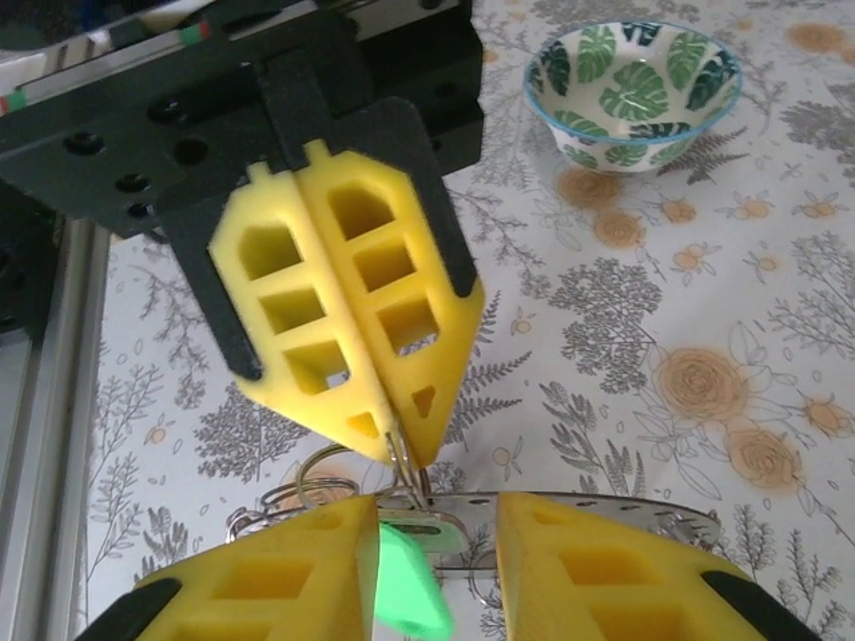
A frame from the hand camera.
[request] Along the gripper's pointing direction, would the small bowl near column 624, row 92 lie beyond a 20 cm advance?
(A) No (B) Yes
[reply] B
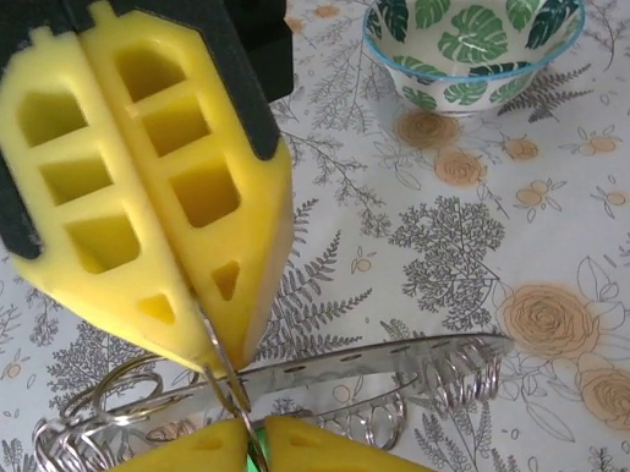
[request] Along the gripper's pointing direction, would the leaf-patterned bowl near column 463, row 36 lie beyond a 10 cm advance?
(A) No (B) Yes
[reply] B
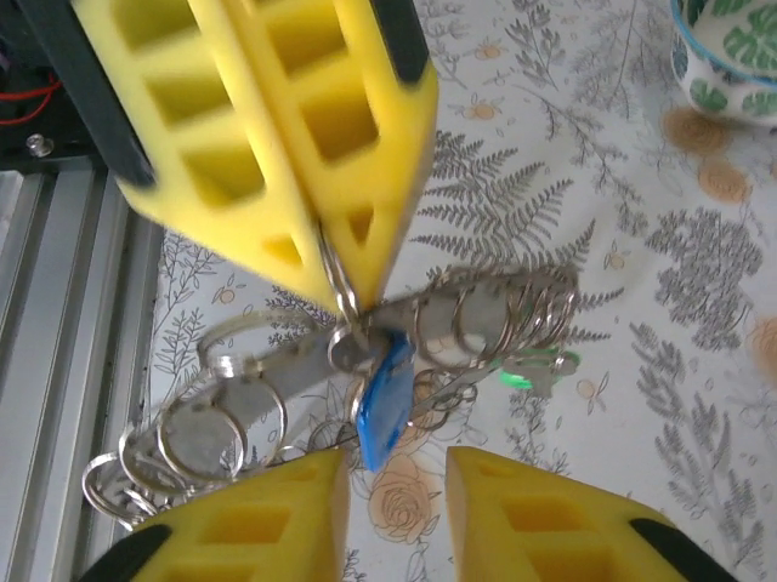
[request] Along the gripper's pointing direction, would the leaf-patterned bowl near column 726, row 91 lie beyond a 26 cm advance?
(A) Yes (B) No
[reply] B
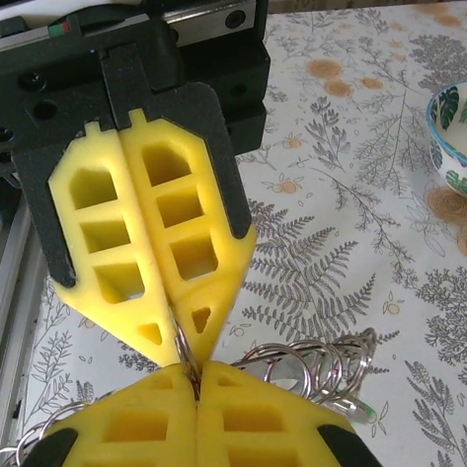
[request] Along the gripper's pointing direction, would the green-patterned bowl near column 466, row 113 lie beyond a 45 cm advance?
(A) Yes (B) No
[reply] B
